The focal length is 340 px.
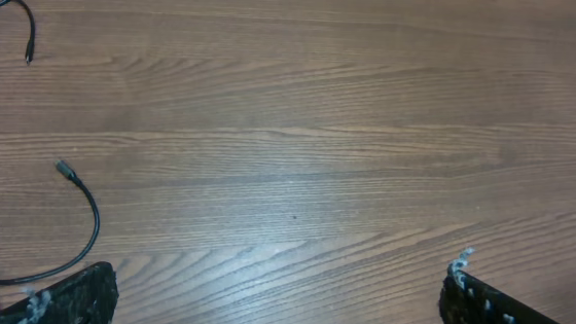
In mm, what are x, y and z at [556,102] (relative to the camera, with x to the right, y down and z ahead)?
(512, -113, 638)

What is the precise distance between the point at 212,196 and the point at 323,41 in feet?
1.086

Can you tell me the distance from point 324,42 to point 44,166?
447mm

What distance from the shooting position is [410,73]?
23.04 inches

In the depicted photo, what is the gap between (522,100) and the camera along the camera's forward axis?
62.0 centimetres

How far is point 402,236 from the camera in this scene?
1.486ft

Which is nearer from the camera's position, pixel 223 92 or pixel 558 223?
pixel 223 92

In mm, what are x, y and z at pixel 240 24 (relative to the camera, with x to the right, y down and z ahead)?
(-79, -226, 547)

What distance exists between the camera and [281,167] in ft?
1.495

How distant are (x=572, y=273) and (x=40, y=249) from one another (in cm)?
69.8

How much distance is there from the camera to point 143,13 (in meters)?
0.513

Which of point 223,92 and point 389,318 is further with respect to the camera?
point 223,92

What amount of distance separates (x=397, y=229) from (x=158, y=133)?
0.345 metres

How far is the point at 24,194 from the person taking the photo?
370 mm

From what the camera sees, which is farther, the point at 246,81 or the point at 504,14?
the point at 504,14

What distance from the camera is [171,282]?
0.368m

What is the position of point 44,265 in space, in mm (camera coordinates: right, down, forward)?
(-259, 111, 346)

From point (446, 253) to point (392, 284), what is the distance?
3.80 inches

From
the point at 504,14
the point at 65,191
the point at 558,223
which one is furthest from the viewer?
the point at 504,14

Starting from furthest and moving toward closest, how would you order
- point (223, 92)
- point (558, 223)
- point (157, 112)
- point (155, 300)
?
1. point (558, 223)
2. point (223, 92)
3. point (157, 112)
4. point (155, 300)

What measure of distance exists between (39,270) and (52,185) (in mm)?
95

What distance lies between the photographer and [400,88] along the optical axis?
565 millimetres

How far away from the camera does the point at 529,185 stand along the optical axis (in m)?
0.537
